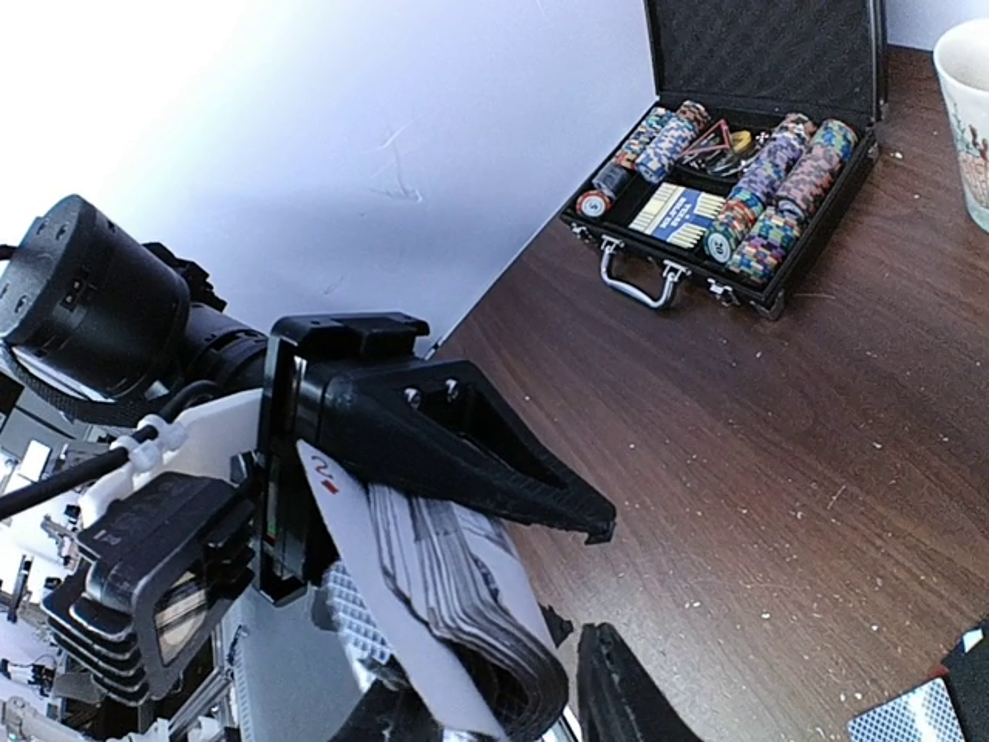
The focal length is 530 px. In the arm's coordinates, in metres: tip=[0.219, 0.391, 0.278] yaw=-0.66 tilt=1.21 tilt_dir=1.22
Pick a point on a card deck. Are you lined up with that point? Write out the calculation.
Card deck: at (464, 611)
Spot straight below the gripper: (510, 648)
Offset right in the picture ≈ -0.003 m
Offset up in the picture ≈ 0.007 m
Picture right, in the arm's axes = (cos(yaw), sin(yaw)) = (cos(-0.66), sin(-0.66)) = (0.790, -0.613)
Picture up, in the arm's axes = (-sin(yaw), cos(yaw)) = (0.613, 0.790)
Move = offset right × picture right + offset up × picture up = -0.003 × (0.790, -0.613) + 0.007 × (0.613, 0.790) = (0.002, 0.007) m
Target = tip + move = (0.219, 0.391) + (0.002, 0.007) = (0.221, 0.398) m
Length of the move = √(0.002² + 0.007²) = 0.007 m
Lined up (within 0.02 m)? 0.007 < 0.02, so yes
